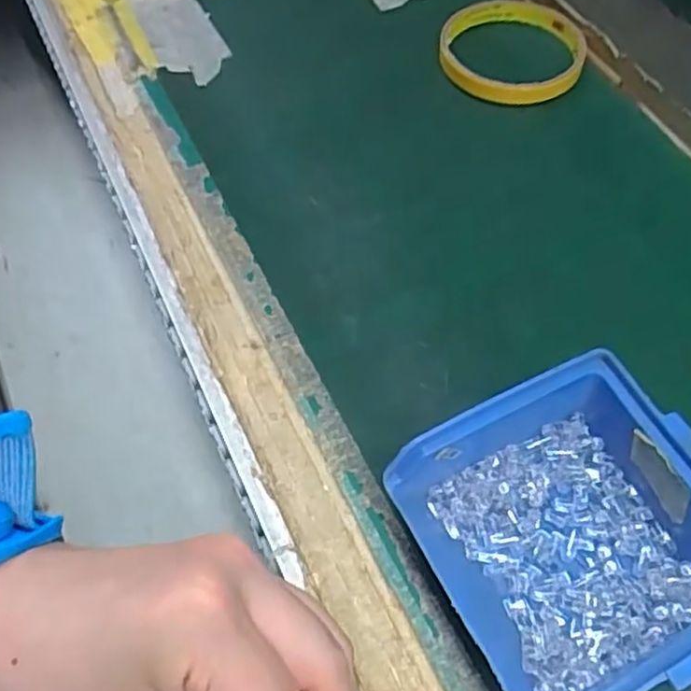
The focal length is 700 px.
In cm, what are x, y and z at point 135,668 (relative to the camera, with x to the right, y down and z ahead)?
(-5.5, 8.5, 18.2)

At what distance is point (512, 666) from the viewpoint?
227 millimetres

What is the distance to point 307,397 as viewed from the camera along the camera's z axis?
0.978ft

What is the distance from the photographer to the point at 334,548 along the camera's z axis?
26.4 centimetres

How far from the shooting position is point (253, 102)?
1.368ft

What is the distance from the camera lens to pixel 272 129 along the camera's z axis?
0.404 metres

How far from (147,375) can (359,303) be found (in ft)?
0.600

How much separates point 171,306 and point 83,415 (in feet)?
0.479

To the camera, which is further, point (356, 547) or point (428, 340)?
point (428, 340)

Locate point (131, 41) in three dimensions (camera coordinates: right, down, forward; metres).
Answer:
(-0.128, -0.182, 0.441)

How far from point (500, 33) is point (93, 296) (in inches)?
12.37

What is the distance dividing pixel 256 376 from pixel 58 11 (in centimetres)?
31.0

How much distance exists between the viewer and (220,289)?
0.335 m

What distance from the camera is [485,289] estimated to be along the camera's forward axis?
0.333 meters

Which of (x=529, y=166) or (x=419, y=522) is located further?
(x=529, y=166)

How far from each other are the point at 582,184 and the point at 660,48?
0.079 m

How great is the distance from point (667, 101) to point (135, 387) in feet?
1.141

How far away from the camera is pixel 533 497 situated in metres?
0.265

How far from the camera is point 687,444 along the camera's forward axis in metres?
0.226

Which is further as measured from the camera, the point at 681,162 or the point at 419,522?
the point at 681,162

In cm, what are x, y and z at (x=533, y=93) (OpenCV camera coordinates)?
(10.5, -13.9, 39.1)

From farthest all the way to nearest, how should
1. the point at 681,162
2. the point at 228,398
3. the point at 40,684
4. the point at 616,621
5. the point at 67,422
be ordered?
the point at 67,422 > the point at 681,162 > the point at 228,398 > the point at 616,621 > the point at 40,684

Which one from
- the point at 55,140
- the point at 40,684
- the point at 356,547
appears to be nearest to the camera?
the point at 40,684
